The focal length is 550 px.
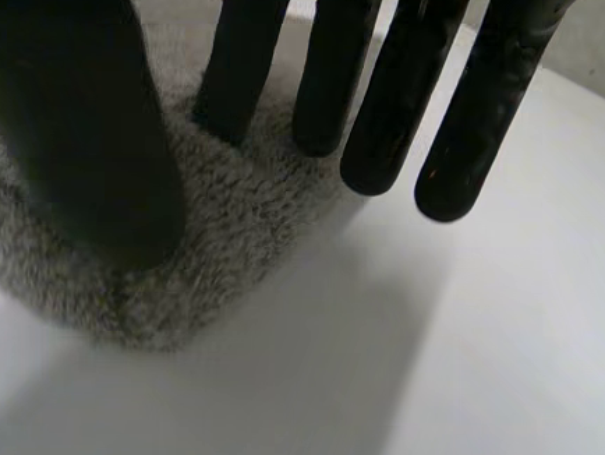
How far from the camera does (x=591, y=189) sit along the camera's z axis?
469mm

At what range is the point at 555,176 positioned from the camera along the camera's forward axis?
462 millimetres

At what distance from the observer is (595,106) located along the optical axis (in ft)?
1.94

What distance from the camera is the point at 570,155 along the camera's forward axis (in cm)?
49.5

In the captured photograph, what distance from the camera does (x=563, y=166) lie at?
480mm

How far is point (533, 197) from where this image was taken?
432 mm

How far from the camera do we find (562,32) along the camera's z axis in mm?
606

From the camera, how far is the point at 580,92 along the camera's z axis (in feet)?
1.98

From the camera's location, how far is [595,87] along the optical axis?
61.6cm
